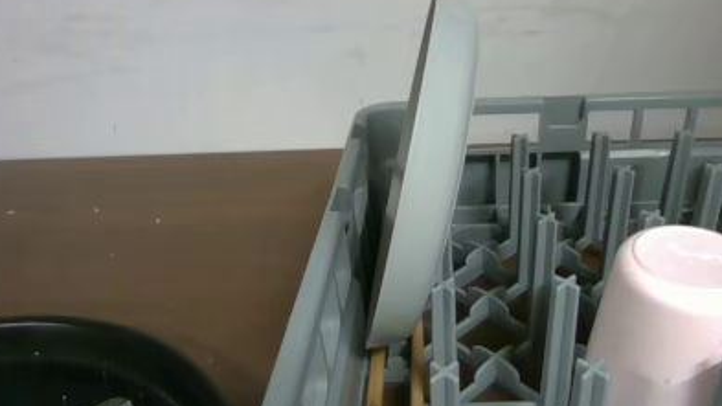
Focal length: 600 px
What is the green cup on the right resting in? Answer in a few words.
The cup is pink, not green; it's in a grey rack.

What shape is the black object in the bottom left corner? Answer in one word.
Round

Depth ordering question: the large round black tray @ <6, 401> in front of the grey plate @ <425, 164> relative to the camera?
No

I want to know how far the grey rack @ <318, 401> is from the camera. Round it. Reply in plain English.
Along the camera's viewing axis, the grey rack @ <318, 401> is 23 cm out.

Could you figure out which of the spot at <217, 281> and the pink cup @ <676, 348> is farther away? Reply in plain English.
In terms of distance to the camera, between the spot at <217, 281> and the pink cup @ <676, 348> the larger belongs to the spot at <217, 281>.

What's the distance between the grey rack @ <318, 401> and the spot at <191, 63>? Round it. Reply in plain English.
The grey rack @ <318, 401> and the spot at <191, 63> sit about 47 cm from each other.

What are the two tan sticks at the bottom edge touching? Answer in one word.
Plate

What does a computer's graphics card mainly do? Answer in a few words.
Renders images for display

